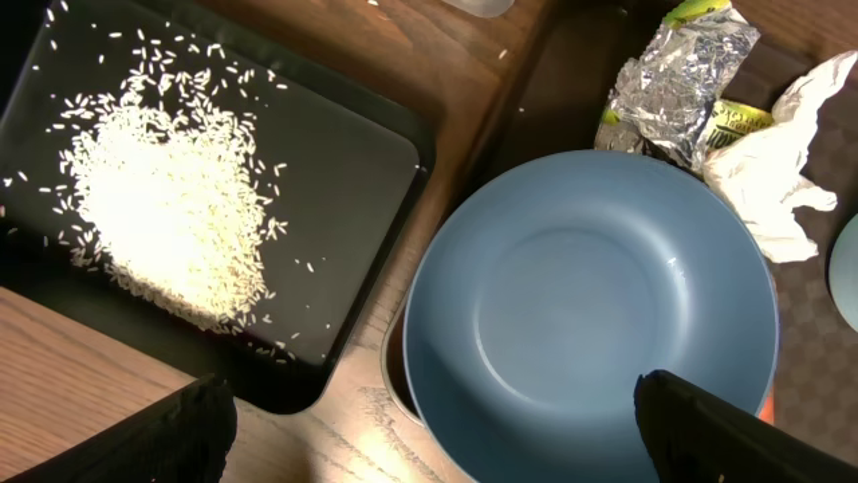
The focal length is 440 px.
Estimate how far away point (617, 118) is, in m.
0.25
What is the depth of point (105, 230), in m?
0.28
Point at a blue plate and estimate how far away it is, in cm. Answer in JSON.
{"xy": [589, 309], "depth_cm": 27.8}
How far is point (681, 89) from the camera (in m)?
0.24
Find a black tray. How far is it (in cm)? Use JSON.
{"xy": [362, 175], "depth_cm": 27.4}
